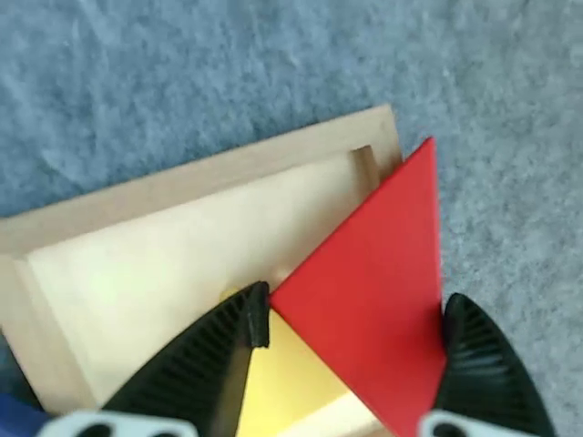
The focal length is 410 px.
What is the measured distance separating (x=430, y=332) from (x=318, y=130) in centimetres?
6.7

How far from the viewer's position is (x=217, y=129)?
0.12 meters

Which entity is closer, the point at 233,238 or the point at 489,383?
the point at 489,383

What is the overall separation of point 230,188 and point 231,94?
0.03 metres

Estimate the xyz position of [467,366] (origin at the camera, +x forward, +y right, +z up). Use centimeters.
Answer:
(9.1, 3.6, -3.2)

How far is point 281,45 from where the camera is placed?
4.71 inches

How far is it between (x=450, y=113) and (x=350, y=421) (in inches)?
4.35

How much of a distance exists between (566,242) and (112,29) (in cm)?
17.0

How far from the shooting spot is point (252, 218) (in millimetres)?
124

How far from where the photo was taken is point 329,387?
135mm

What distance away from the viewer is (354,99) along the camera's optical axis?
0.13m

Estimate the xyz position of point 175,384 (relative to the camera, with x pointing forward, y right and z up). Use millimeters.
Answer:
(83, -26, -33)

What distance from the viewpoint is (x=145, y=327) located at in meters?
0.12

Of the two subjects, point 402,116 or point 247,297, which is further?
point 402,116

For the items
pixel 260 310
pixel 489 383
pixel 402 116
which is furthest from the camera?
pixel 402 116

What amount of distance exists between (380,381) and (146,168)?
0.09m

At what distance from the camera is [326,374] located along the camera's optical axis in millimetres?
134

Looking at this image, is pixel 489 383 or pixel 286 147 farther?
pixel 286 147

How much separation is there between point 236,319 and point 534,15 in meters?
0.14

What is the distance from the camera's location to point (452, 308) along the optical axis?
0.370ft

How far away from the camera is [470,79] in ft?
0.45

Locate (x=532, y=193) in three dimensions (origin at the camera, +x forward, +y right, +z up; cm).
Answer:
(15.1, 8.4, 0.9)

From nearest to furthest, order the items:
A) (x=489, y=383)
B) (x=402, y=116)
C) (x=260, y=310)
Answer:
(x=489, y=383) < (x=260, y=310) < (x=402, y=116)
